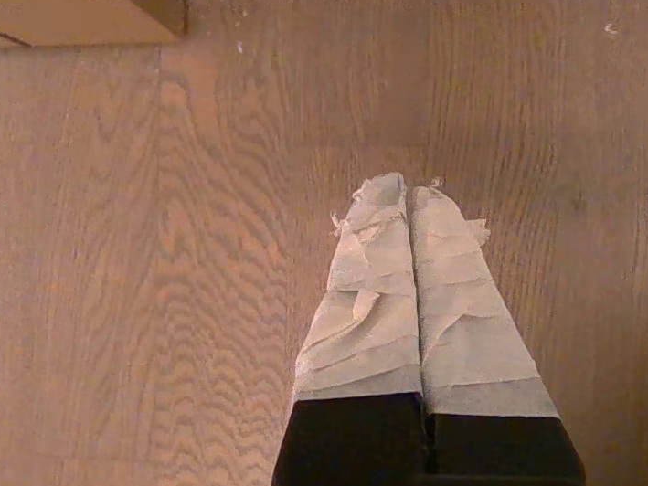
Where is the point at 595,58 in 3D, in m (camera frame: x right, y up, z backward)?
(0.264, 0.180, -0.561)

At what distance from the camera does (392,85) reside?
58.5 centimetres

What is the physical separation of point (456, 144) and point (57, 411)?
507 millimetres

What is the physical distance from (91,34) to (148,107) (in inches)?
3.53

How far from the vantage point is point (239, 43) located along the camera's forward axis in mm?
600

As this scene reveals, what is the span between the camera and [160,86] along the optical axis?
24.09 inches

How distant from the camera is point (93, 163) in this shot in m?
0.626

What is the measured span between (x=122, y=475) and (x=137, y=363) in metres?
0.124

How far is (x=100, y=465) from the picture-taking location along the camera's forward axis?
651mm

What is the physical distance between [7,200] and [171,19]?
26.8 centimetres

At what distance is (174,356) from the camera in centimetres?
63.0

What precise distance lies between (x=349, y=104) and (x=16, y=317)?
42.1 centimetres

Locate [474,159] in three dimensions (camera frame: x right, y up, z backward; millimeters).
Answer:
(149, 83, -580)

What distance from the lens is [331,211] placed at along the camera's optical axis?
0.598m

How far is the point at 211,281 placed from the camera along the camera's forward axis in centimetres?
61.9

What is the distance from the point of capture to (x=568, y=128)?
1.863ft

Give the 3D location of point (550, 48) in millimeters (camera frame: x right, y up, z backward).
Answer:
(221, 190, -565)

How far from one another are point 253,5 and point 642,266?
46.4 cm
